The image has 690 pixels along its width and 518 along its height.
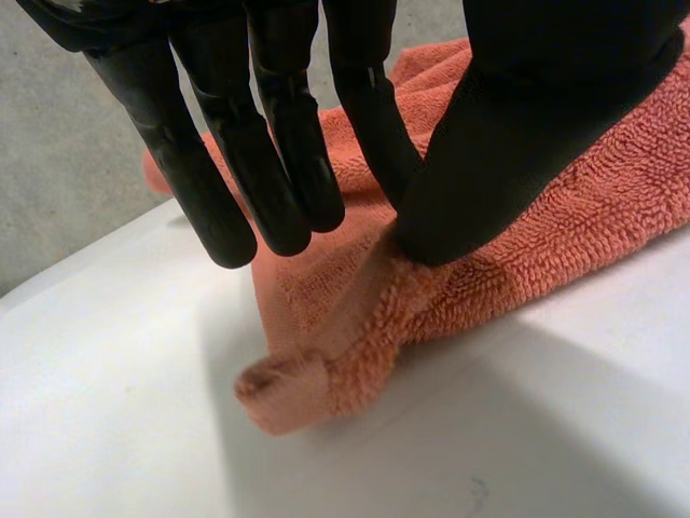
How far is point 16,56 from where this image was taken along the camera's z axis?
0.467 meters

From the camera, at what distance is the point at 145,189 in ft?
1.824

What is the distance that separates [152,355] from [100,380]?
0.093 ft

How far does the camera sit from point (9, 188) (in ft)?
1.642

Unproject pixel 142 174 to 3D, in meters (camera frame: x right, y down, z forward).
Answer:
(-0.265, -0.115, 0.550)

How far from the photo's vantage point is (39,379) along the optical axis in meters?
0.236

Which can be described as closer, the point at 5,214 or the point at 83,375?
the point at 83,375

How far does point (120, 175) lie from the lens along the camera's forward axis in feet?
1.773

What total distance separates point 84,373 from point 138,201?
39.5 cm

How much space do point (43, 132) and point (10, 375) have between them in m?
0.356

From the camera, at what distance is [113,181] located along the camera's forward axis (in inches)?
21.26

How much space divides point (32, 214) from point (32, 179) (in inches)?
1.68

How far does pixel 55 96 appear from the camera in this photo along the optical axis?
491mm

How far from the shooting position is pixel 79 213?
536mm

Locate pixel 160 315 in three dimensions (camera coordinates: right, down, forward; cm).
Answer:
(-10.6, 3.0, 24.0)

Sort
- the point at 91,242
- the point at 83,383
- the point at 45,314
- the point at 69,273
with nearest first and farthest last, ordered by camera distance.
the point at 83,383
the point at 45,314
the point at 69,273
the point at 91,242

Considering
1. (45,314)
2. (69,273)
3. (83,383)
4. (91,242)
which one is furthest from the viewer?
(91,242)

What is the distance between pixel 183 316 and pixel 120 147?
404 millimetres

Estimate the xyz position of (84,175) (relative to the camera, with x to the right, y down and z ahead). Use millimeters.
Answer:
(-327, -109, 526)

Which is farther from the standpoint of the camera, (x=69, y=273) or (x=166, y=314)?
(x=69, y=273)

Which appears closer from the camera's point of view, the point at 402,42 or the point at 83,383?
the point at 83,383

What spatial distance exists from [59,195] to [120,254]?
180mm

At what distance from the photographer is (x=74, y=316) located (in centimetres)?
30.8
